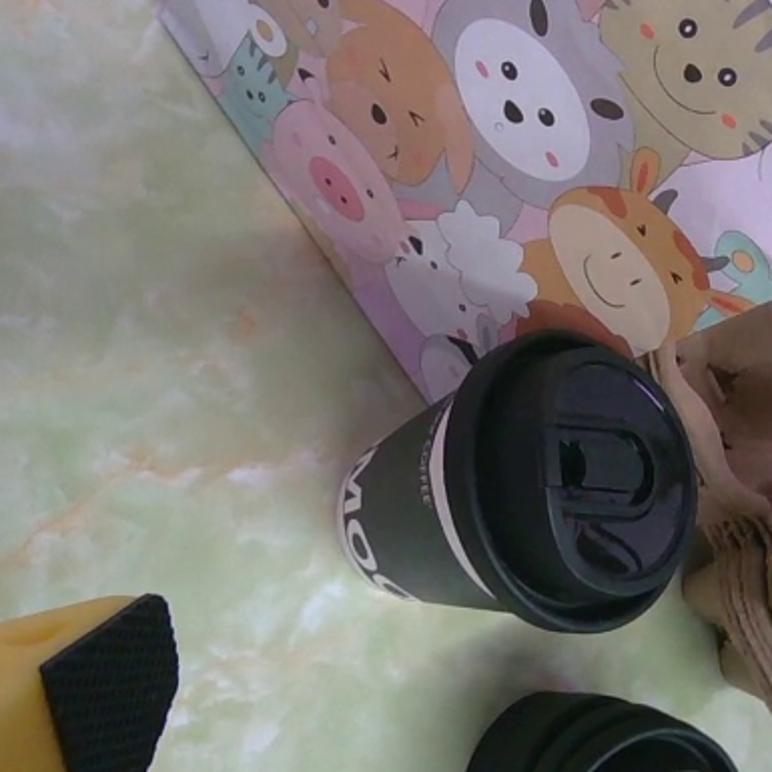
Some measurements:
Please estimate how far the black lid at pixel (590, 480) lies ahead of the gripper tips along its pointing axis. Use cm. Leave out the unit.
10.0
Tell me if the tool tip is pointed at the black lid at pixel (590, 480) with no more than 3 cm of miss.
No.
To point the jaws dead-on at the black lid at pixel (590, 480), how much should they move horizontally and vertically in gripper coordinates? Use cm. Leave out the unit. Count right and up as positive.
[2.2, -6.4]
